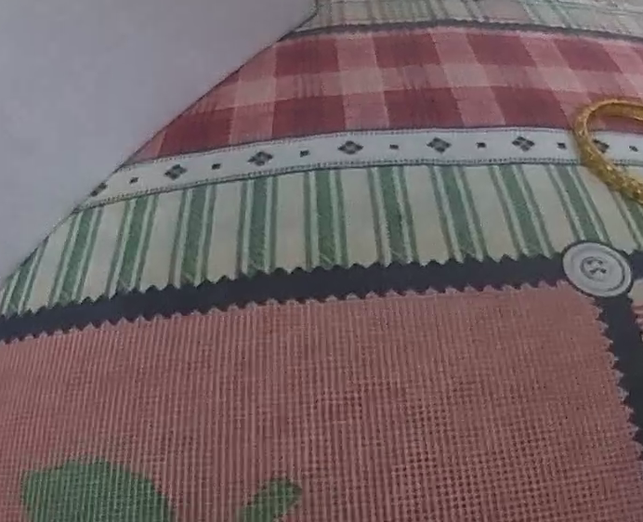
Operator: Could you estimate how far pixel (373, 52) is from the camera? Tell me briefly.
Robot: The camera is separated from pixel (373, 52) by 26.2 cm.
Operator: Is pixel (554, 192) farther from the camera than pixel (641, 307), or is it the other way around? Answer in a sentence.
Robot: Comparing pixel (554, 192) with pixel (641, 307), the object at greater depth is pixel (554, 192).
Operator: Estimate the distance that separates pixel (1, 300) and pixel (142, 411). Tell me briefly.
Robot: distance from pixel (1, 300) to pixel (142, 411) is roughly 8.0 cm
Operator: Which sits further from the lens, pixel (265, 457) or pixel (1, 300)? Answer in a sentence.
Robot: Between pixel (1, 300) and pixel (265, 457), the object deeper in the scene is pixel (1, 300).
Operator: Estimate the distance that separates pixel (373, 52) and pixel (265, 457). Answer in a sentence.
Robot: The segment joining pixel (373, 52) and pixel (265, 457) has a length of 19.8 cm.
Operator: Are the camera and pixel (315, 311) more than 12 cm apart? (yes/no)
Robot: yes
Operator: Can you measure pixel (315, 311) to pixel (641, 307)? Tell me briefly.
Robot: The distance separating pixel (315, 311) and pixel (641, 307) is roughly 10.1 cm.
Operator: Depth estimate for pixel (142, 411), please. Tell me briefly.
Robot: The photo places pixel (142, 411) at a depth of 15.0 cm.
